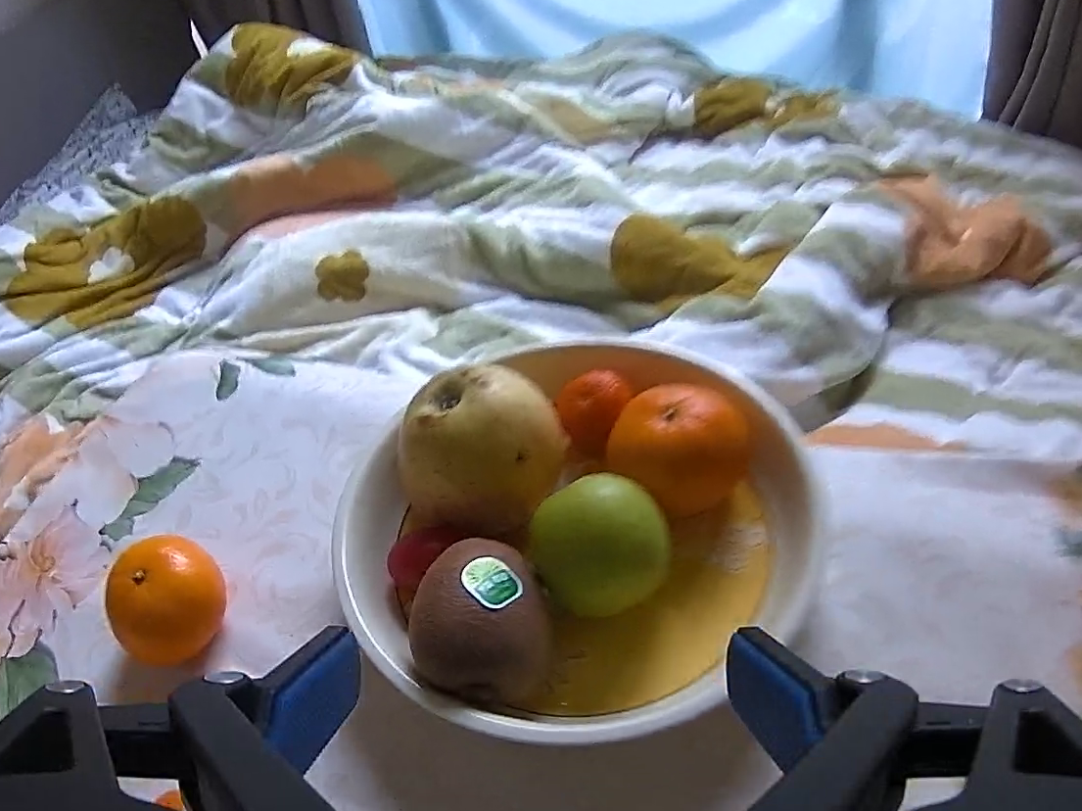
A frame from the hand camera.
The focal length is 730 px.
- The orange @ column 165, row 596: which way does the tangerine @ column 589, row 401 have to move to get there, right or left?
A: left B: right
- A
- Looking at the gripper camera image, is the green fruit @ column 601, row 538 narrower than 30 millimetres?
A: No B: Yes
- A
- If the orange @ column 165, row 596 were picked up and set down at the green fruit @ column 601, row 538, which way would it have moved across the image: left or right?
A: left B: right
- B
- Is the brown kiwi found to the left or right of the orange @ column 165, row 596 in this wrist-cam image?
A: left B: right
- B
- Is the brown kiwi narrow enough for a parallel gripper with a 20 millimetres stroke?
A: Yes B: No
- B
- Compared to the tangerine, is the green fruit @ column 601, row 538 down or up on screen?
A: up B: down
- B
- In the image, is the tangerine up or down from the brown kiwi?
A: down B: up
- B
